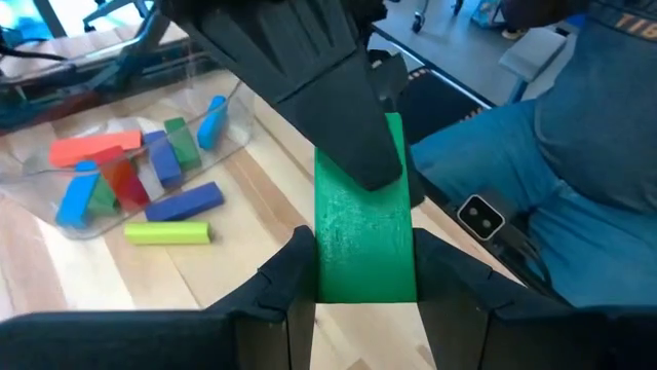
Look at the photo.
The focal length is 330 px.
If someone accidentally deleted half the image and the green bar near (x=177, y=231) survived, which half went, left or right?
right
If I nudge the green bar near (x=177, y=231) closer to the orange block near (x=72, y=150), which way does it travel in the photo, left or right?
left
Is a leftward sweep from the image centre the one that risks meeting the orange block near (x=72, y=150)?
yes
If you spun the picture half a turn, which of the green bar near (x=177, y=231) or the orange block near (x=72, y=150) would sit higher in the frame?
the green bar
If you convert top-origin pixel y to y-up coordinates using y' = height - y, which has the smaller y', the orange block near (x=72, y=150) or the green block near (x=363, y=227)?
the green block
